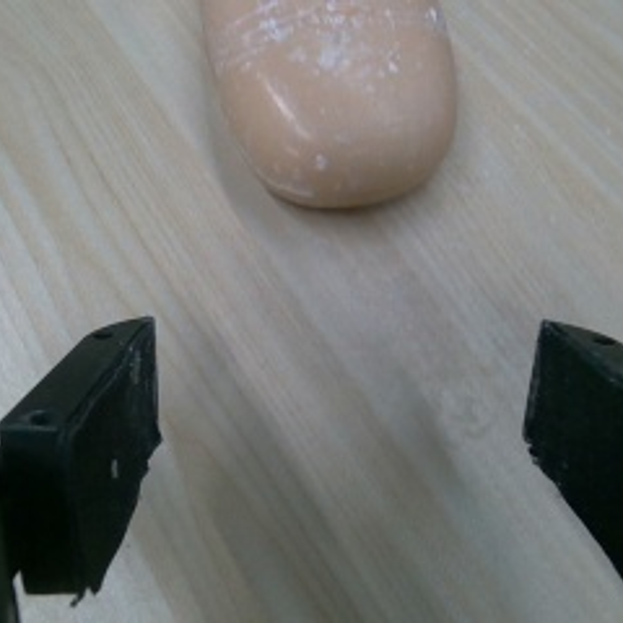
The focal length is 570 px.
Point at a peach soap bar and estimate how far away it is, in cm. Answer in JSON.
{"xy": [330, 89], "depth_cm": 12.0}
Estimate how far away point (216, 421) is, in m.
0.126
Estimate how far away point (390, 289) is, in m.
0.136
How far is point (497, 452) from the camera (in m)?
0.127
